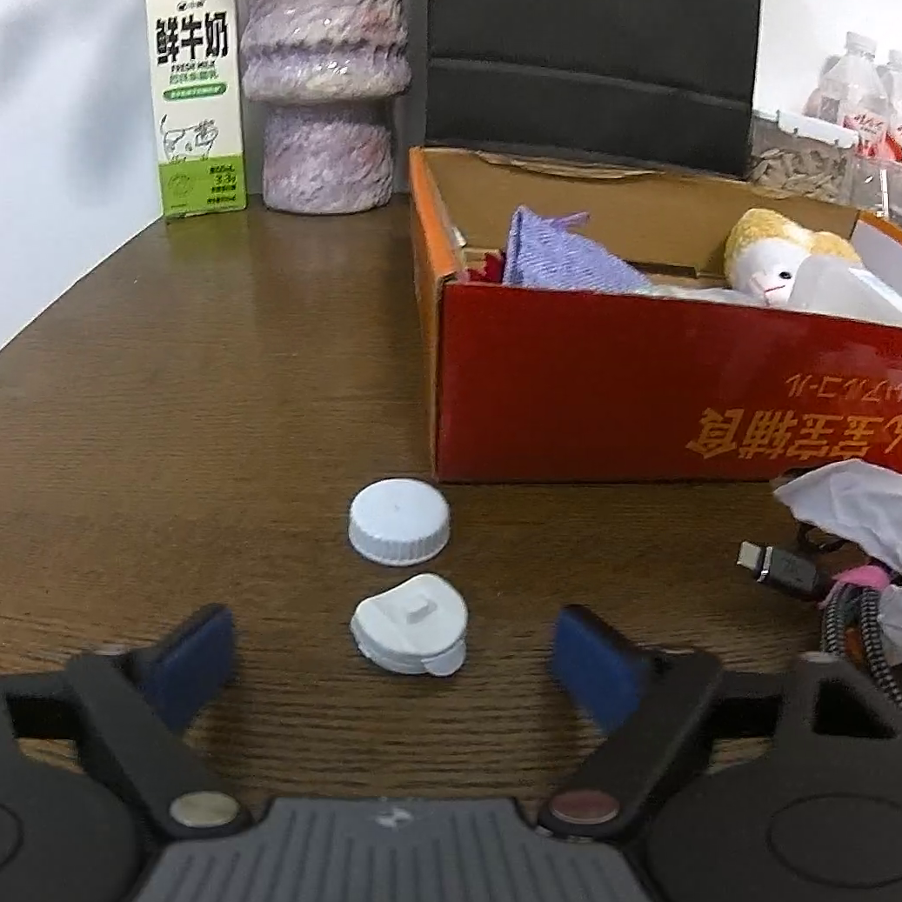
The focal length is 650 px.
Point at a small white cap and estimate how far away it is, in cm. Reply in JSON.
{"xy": [399, 519], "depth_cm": 19.0}
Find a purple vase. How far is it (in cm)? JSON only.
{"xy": [326, 20], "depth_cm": 38.5}
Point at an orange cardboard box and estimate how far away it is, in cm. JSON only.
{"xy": [549, 385], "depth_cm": 19.2}
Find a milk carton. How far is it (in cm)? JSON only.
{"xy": [191, 16], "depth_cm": 40.8}
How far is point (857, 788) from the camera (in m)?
0.05
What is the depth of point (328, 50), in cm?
39.9
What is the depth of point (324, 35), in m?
0.39
